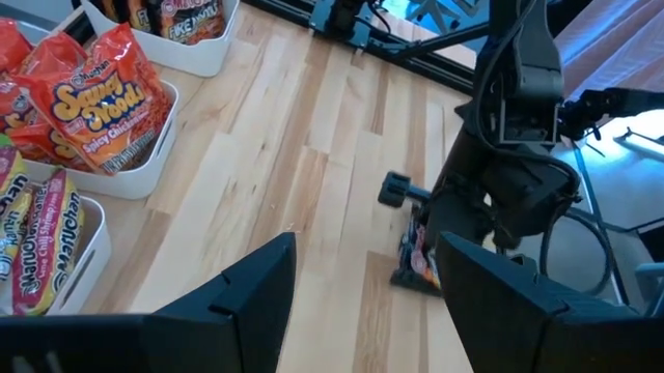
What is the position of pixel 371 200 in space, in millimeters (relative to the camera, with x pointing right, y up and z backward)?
(59, -16, -544)

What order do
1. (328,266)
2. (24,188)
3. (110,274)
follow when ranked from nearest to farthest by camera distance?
(24,188) → (110,274) → (328,266)

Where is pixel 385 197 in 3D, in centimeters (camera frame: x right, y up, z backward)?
(6.7, -0.9, -44.6)

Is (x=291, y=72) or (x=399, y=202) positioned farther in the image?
(x=291, y=72)

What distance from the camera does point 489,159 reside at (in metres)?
0.347

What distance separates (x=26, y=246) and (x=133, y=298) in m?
0.131

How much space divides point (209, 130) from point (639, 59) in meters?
2.738

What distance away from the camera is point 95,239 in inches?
12.43

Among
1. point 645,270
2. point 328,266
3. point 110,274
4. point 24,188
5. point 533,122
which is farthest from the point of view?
point 645,270

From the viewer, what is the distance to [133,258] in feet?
1.275

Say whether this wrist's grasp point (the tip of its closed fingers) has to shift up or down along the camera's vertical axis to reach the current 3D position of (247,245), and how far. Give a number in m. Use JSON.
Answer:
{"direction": "down", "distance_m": 0.053}

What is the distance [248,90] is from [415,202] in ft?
1.106

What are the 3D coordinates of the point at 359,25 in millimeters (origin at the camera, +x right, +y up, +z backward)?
(53, 359, -726)

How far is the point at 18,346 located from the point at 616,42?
3.138m

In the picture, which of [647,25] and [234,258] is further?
[647,25]

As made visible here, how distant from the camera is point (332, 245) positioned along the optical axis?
48.1 cm

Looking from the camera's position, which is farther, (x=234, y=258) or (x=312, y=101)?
(x=312, y=101)

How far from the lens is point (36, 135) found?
32.5 centimetres

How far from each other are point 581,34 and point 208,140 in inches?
124.99

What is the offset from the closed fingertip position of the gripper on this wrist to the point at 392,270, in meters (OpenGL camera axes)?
(0.074, -0.099, -0.383)

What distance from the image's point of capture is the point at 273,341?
0.082 meters

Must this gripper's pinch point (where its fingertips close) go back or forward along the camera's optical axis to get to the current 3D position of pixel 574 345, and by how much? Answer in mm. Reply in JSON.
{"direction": "back", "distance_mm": 57}

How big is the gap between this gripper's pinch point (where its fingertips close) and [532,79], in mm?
291

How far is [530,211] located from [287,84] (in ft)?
1.491

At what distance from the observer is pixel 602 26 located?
7.984 feet

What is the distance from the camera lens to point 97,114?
33.2cm

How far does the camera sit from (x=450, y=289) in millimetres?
95
